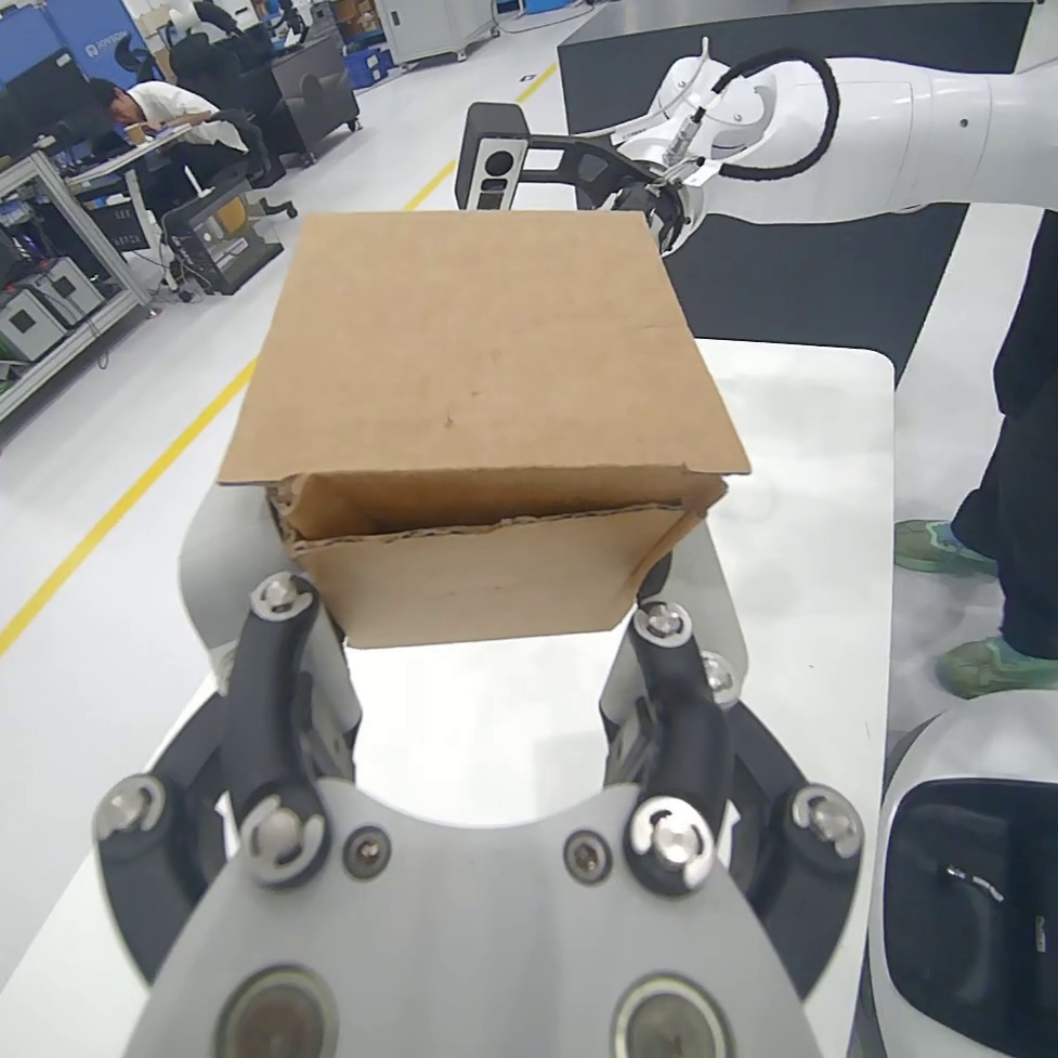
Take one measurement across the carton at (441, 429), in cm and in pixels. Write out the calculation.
Physical size ≈ 8.3 cm
Edges: (234, 432), (734, 425)
Size in the image = sqrt((734 - 234)^2 + (432 - 425)^2) = 500 px
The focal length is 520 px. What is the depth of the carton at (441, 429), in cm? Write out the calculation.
Depth = focal length * physical size / size in the image = 520 * 8.3 / 500 = 8.6 cm
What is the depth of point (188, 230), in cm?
259.3
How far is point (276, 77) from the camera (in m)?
3.485
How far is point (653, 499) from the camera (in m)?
0.087
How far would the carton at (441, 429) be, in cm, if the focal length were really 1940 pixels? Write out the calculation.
Depth = focal length * physical size / size in the image = 1940 * 8.3 / 500 = 32.2 cm
